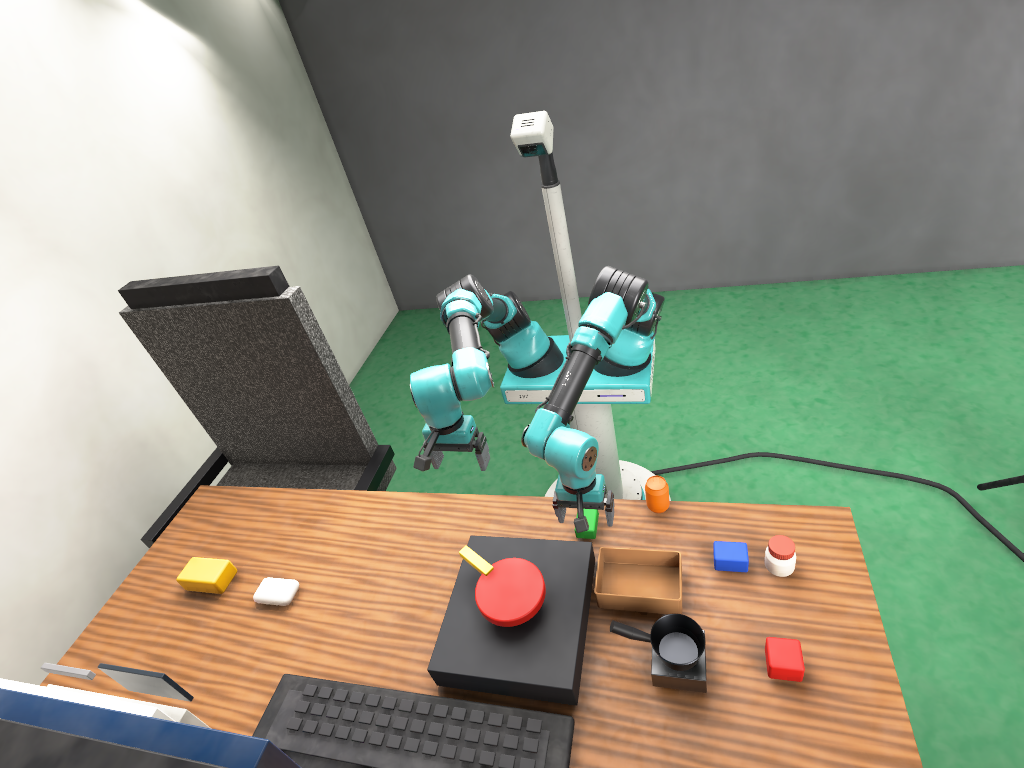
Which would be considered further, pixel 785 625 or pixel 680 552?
pixel 680 552

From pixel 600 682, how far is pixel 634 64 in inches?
112.21

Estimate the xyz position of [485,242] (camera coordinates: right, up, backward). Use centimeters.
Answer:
(-17.2, 91.8, -371.2)

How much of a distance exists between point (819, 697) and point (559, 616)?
0.491 m

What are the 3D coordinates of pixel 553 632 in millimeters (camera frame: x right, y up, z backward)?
(85, -506, -1165)

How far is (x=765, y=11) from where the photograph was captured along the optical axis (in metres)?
2.638

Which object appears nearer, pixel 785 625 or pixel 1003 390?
pixel 785 625

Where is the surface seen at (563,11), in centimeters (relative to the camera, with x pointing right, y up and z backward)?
(25.3, 182.8, -280.8)

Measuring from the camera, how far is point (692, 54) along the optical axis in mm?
2807

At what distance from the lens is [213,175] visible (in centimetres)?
260.2

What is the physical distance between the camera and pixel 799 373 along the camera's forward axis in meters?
2.813

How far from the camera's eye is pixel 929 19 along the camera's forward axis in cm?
253.1

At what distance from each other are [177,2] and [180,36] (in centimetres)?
14.0

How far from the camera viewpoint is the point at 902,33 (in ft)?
8.472

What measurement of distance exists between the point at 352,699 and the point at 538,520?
1.907 feet

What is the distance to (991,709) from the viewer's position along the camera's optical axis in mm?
1602

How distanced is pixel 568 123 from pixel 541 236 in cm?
69.3

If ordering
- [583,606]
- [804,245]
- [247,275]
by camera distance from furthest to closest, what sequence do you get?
[804,245]
[247,275]
[583,606]

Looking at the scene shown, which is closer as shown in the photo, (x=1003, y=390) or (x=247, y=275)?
(x=247, y=275)

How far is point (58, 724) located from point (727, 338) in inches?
122.88

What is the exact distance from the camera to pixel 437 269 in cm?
392.4

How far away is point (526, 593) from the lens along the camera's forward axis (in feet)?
3.888

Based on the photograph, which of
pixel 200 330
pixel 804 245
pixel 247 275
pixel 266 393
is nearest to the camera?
pixel 247 275
